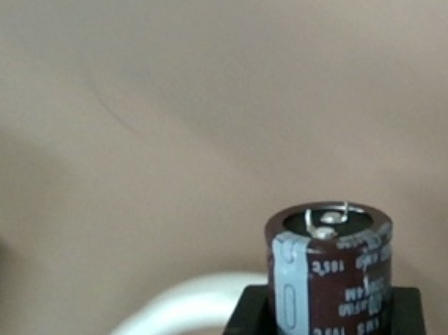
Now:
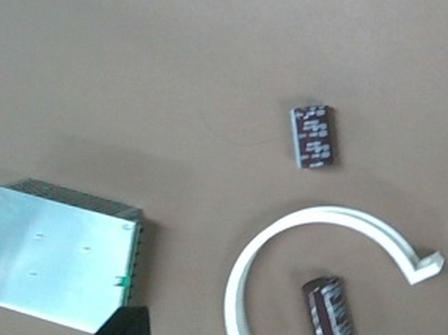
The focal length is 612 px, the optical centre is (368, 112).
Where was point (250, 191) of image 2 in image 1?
[161, 229]
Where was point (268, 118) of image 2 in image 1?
[207, 106]
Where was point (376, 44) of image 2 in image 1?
out of view
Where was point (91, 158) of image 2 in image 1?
out of view
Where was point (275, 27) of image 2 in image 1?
out of view
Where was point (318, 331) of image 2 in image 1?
out of view
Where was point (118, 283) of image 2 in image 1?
out of view
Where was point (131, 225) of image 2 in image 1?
out of view
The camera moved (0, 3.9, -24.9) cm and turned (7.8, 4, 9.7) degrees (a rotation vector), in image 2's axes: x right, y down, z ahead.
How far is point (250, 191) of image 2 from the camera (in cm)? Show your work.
Match in image 1: (161, 229)
Lens distortion: small
With the camera's turn undone = (161, 229) rotated by (-7.8, -4, -9.7) degrees = (134, 362)
Parallax in y = 362 - 191 = 171 px
Pixels from centre = 362 - 112 = 250 px
Depth = (focal length * move down - pixels from centre * move ahead) / parallax = (612 * 3.9 - 250 * (-24.9)) / 171 = (2386.8 - (-6225)) / 171 = 8611.8 / 171 = 50.4 cm
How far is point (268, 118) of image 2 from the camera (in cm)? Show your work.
Match in image 1: (207, 106)
Lens distortion: small
With the camera's turn undone = (207, 106) rotated by (-7.8, -4, -9.7) degrees = (167, 222)
Parallax in y = 222 - 118 = 104 px
Pixels from centre = 222 - 112 = 110 px
Depth = (focal length * move down - pixels from centre * move ahead) / parallax = (612 * 3.9 - 110 * (-24.9)) / 104 = (2386.8 - (-2739)) / 104 = 5125.8 / 104 = 49.3 cm
